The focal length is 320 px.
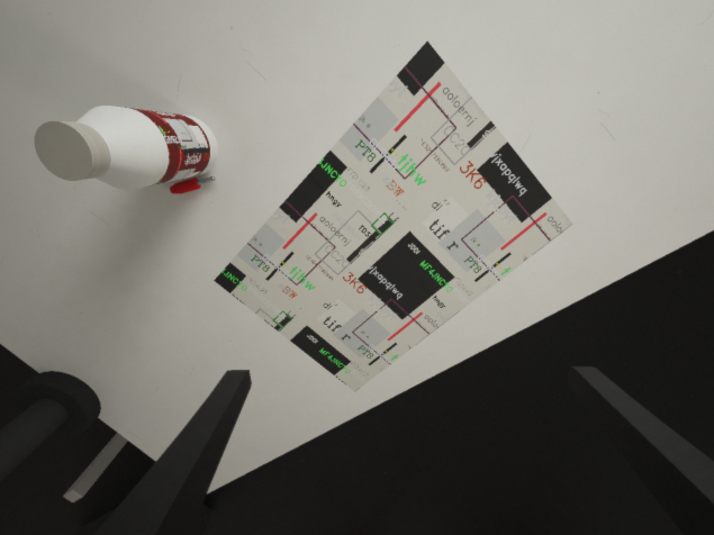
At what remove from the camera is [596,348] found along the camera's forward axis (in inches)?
49.59

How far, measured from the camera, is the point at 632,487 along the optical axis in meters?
1.549

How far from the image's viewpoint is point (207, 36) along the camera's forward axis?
25.6 cm

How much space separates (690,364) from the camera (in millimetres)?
1272

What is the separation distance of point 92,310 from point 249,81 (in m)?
0.305

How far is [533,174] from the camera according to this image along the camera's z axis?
0.287m

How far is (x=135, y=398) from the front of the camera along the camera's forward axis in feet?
1.333

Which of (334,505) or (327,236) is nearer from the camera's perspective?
(327,236)

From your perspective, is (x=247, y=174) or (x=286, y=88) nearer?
(x=286, y=88)

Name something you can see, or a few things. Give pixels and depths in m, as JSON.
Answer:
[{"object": "bottle", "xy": [127, 147], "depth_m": 0.191}, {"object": "plug", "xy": [189, 184], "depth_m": 0.291}]

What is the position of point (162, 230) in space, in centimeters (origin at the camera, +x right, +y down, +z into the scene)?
(-19.6, -3.7, 32.0)

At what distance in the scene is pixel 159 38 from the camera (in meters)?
0.258

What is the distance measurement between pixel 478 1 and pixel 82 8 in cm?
31.0

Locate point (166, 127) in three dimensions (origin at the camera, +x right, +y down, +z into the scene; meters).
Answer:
(-0.132, -0.098, 0.222)

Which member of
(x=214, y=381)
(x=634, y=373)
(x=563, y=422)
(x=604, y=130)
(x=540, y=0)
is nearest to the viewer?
(x=540, y=0)

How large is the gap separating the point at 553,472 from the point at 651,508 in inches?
23.11

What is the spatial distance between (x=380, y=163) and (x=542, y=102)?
142 millimetres

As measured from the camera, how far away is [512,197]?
11.62 inches
